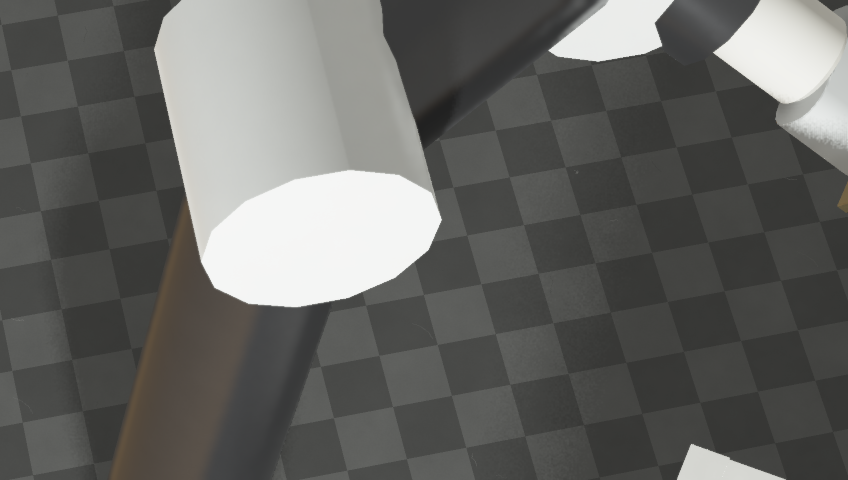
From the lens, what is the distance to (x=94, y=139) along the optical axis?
6.126ft

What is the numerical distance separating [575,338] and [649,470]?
89mm

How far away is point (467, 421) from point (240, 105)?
59.8cm

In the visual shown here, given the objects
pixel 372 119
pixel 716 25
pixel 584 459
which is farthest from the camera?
pixel 584 459

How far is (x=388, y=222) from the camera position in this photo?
122.1cm

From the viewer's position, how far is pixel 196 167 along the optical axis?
121.5cm

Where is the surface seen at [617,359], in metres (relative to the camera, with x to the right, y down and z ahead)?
(0.105, 0.065, 1.803)

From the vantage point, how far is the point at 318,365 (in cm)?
179.4

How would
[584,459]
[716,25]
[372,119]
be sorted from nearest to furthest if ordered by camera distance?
1. [372,119]
2. [716,25]
3. [584,459]

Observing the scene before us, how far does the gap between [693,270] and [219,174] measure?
67.2 centimetres

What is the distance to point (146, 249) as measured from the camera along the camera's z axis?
6.003 ft

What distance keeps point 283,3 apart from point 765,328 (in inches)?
25.70

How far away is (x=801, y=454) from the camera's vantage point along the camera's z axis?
177.6 cm

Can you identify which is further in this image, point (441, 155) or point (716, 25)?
point (441, 155)

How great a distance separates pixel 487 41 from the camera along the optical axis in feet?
4.19

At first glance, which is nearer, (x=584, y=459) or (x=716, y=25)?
(x=716, y=25)

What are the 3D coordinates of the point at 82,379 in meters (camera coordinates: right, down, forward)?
(-0.183, 0.075, 1.784)

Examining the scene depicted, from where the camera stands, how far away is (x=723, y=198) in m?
1.86

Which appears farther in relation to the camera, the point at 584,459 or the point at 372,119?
the point at 584,459

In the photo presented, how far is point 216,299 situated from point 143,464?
0.14 metres

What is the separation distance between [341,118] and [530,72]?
0.71m

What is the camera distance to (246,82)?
1.21m

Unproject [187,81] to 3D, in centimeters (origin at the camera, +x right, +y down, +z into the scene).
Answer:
(-8.7, -5.8, 123.0)
